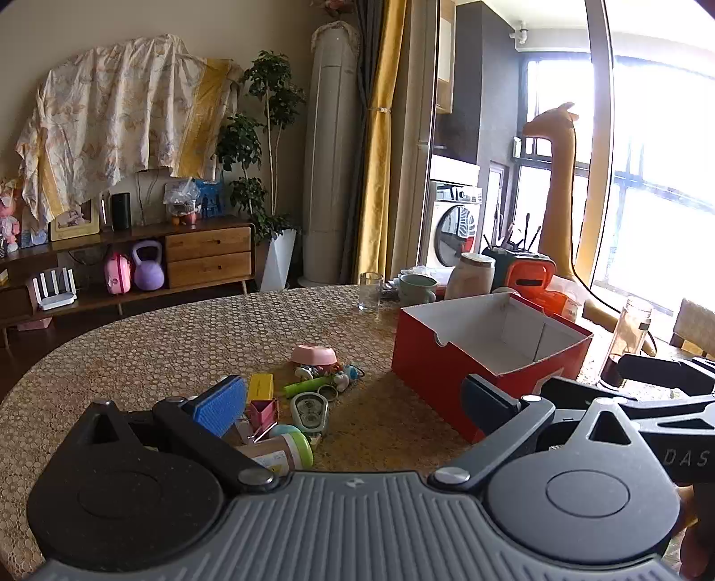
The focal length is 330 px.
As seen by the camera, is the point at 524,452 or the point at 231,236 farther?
the point at 231,236

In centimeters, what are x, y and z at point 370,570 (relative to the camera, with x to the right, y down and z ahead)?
(0.2, 3.7, 3.5)

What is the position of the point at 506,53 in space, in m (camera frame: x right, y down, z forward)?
(1.356, -2.172, 2.164)

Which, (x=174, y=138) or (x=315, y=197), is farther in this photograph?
(x=315, y=197)

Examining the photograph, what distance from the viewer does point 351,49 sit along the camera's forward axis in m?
1.611

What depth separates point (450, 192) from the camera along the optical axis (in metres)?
2.169

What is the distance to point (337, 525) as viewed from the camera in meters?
0.044

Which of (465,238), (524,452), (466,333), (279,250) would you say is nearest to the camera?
(524,452)

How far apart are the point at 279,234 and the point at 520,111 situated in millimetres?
2489

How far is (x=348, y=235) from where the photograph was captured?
2025 millimetres

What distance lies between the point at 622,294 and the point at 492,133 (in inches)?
66.15

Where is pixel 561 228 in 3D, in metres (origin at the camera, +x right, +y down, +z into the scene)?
(0.796, -0.265, 1.090)

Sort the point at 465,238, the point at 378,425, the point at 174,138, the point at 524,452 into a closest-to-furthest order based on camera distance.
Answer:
the point at 524,452 < the point at 378,425 < the point at 174,138 < the point at 465,238

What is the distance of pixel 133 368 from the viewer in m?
0.460

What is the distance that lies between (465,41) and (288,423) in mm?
2973

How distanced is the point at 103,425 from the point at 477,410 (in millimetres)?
128

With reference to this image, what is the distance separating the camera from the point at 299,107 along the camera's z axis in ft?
5.960

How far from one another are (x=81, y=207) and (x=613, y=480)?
2.107 meters

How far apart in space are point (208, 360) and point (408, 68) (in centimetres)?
190.4

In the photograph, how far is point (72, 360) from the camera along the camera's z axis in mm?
440

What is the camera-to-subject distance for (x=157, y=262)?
1.542 m

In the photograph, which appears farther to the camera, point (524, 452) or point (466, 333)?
point (466, 333)

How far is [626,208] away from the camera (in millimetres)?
1881
